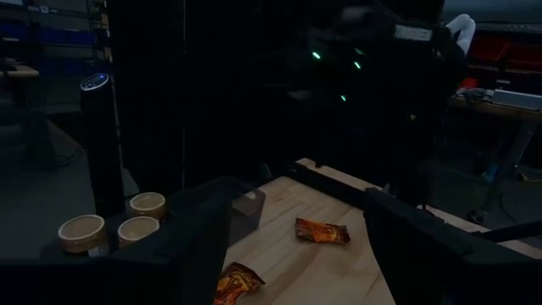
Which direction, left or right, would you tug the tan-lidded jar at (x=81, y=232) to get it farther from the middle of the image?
Left.
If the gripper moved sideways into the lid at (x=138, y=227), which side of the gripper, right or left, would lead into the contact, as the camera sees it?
Left.
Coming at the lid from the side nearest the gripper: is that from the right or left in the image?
Right.
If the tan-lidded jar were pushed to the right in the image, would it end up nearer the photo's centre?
Yes.
